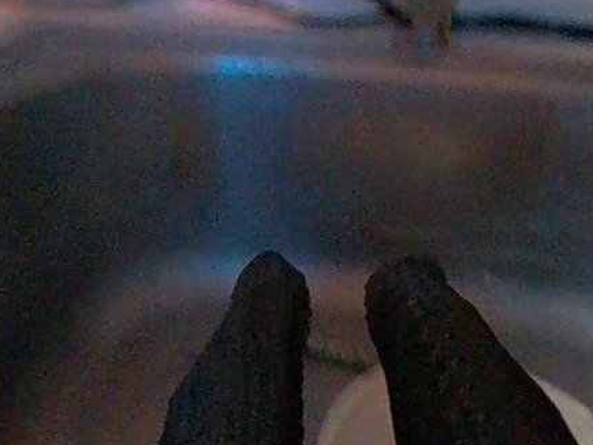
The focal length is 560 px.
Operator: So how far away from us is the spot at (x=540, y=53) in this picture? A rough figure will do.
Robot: ~379 millimetres
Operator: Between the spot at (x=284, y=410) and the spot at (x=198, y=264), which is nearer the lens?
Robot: the spot at (x=284, y=410)
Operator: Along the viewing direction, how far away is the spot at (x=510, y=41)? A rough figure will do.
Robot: ~396 millimetres
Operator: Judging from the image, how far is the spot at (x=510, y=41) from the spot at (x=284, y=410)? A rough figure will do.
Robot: ~397 millimetres
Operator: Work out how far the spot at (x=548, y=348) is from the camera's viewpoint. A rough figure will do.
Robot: ~390 millimetres
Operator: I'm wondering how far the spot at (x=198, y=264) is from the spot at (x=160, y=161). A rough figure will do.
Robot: ~82 millimetres
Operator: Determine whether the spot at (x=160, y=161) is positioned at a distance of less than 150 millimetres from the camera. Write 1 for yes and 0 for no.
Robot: 0
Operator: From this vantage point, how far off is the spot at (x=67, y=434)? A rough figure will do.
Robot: ~301 millimetres
